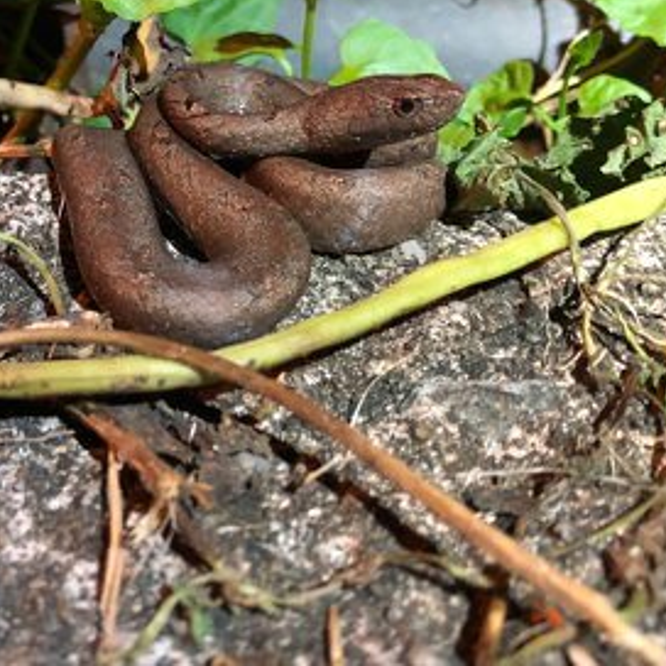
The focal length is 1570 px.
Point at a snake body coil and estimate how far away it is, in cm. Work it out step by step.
Location: (248, 216)
Edges: (77, 246), (459, 104)
Size in the image = sqrt((459 - 77)^2 + (246 - 104)^2) = 408 px
True size: about 12.7 cm
Depth = focal length * true size / size in the image = 1570 * 12.7 / 408 = 48.9 cm
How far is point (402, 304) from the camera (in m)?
0.471
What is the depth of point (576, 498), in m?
0.435
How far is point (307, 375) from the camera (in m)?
0.471
